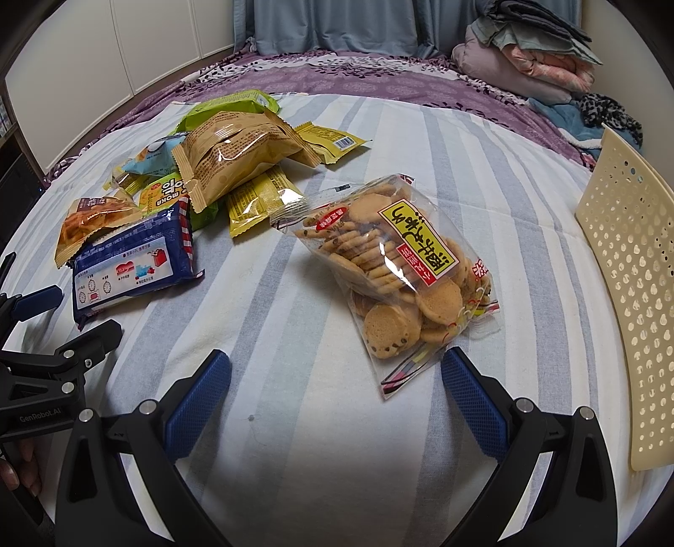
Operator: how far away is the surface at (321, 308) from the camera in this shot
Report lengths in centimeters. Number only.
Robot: 12.5
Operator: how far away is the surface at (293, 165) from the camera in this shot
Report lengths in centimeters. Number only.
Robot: 20.1
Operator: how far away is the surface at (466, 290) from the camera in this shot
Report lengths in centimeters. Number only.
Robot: 10.1
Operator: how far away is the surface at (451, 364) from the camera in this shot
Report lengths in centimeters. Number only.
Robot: 9.7
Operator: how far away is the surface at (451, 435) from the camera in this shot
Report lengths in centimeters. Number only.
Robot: 8.8
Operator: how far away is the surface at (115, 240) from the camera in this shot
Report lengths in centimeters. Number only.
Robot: 11.6
